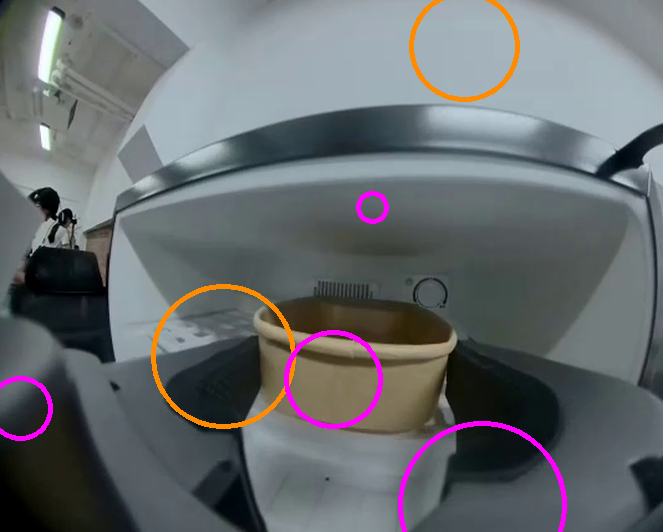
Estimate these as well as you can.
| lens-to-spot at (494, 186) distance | 0.053 m |
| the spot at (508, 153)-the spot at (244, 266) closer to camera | the spot at (508, 153) |
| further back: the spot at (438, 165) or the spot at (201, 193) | the spot at (201, 193) |
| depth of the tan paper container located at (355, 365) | 0.063 m |
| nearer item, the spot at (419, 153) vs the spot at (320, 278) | the spot at (419, 153) |
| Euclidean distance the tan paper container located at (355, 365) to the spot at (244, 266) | 0.294 m |
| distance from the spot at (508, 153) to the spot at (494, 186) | 0.014 m |
